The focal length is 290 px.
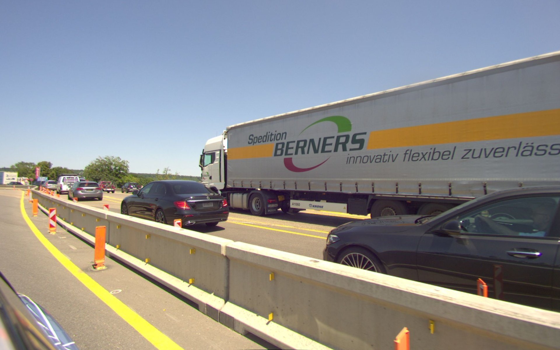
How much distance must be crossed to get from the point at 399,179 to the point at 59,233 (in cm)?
959

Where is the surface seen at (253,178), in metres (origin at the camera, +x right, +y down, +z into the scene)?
(-0.92, 0.20, 12.29)

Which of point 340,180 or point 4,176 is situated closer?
point 340,180

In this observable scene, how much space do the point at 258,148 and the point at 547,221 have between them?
10.1 metres

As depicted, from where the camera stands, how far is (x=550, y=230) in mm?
2899

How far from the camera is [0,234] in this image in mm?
8093

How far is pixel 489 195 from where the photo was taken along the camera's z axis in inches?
123

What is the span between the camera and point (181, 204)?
301 inches

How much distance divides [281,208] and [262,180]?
1390mm

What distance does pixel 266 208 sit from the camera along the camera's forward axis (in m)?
12.1

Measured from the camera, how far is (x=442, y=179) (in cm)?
718

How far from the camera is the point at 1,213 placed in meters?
13.9

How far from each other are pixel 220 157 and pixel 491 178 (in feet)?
36.2

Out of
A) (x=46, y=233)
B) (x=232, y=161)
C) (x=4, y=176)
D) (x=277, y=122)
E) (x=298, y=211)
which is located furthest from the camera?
(x=4, y=176)

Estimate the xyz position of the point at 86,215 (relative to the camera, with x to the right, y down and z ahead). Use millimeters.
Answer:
(-4636, 988, 7120)

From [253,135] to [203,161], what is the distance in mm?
4029

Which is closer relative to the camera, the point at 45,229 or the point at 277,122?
the point at 45,229

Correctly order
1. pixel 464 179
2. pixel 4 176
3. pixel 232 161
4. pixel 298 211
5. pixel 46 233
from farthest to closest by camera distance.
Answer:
pixel 4 176, pixel 232 161, pixel 298 211, pixel 46 233, pixel 464 179

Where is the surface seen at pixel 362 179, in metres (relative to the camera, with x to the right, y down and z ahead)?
(2.59, 0.16, 8.70)

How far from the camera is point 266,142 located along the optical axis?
11.8 m

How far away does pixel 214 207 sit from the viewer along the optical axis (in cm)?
832

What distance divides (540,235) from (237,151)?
1150 centimetres

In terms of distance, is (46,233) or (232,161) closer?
(46,233)
